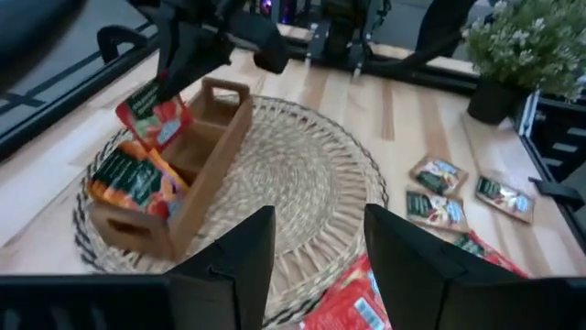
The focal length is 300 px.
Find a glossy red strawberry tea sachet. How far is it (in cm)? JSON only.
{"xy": [156, 120], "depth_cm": 30.1}
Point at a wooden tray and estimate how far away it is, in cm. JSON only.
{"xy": [200, 154], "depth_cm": 39.2}
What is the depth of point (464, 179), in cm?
42.9
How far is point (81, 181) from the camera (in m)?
0.353
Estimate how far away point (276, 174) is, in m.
0.393
